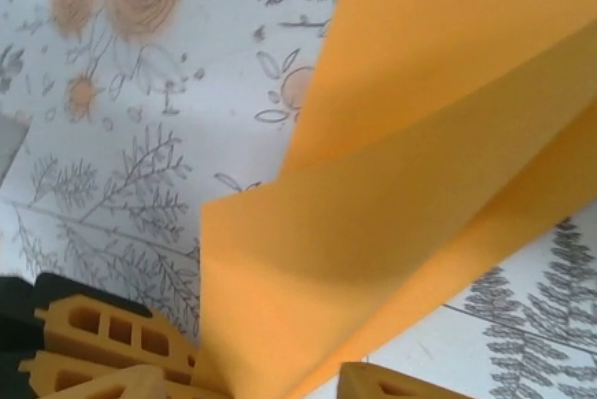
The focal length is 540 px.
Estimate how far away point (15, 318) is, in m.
0.150
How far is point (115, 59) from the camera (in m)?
0.199
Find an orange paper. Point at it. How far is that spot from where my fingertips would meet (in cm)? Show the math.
Where the fingertips would meet: pixel (252, 390), depth: about 9.4 cm
Orange paper: pixel (462, 50), depth: about 11.9 cm
Forward = object depth - fingertip depth = 11.9 - 9.4 = 2.5 cm
Right of the fingertips: about 4.7 cm
Down from the fingertips: about -6.6 cm
Total distance = sqrt(forward^2 + right^2 + down^2) = sqrt(2.5^2 + 4.7^2 + (-6.6)^2) = 8.5 cm
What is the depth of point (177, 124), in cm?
18.2
